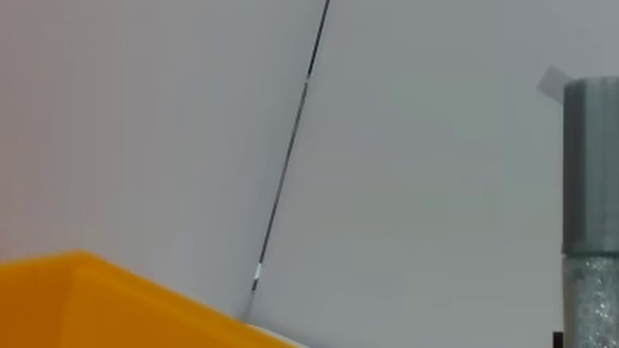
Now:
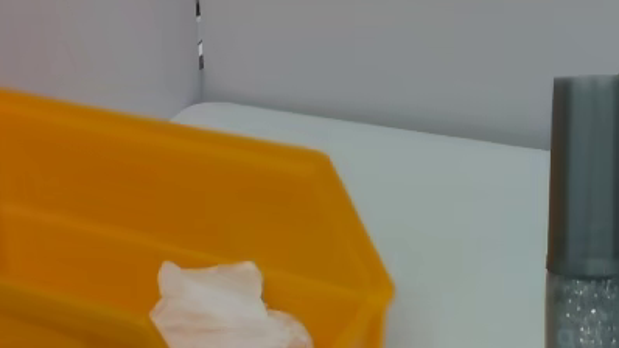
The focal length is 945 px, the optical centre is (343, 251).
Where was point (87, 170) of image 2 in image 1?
[150, 347]
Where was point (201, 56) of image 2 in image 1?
[256, 279]
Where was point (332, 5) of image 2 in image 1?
[390, 268]
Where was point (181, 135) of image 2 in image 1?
[248, 337]
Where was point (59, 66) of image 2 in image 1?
[138, 255]
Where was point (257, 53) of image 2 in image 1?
[309, 293]
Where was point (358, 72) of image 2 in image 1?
[398, 333]
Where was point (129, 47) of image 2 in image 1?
[200, 256]
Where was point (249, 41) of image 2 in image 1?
[305, 280]
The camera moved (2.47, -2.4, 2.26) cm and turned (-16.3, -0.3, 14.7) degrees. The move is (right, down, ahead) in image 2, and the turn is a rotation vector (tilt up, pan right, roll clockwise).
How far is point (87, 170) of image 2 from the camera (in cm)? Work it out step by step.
Same point in image 1: (150, 347)
Lens distortion: small
Corrected for the turn = (150, 347) rotated by (16.3, 0.3, -14.7) degrees = (150, 125)
Shift in x = 150 − 87 = 63 px
Pixels from centre = 150 − 343 = -193 px
Depth = (focal length × move right − pixels from centre × move ahead) ÷ shift = (945 × 2.47 − (-193) × 2.26) ÷ 63 = (2334.15 − (-436.18)) ÷ 63 = 2770.33 ÷ 63 = 44.0 cm
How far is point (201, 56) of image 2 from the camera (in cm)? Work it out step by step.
Same point in image 1: (256, 279)
Lens distortion: small
Corrected for the turn = (256, 279) rotated by (16.3, 0.3, -14.7) degrees = (234, 30)
Shift in x = 234 − 201 = 33 px
Pixels from centre = 234 − 343 = -109 px
Depth = (focal length × move right − pixels from centre × move ahead) ÷ shift = (945 × 2.47 − (-109) × 2.26) ÷ 33 = (2334.15 − (-246.34)) ÷ 33 = 2580.49 ÷ 33 = 78.2 cm
